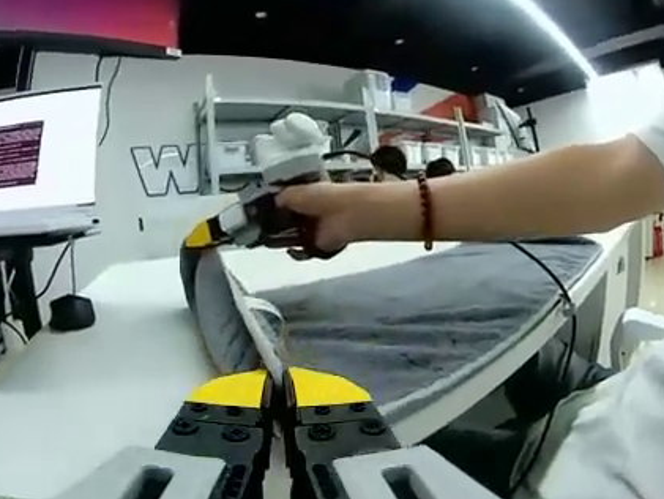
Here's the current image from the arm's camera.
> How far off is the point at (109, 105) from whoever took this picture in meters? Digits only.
2.19
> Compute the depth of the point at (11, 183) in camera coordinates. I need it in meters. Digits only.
0.31
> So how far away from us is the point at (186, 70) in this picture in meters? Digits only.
2.59
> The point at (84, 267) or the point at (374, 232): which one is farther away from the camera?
point at (84, 267)
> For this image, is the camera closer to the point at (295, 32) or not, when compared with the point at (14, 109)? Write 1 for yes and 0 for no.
0
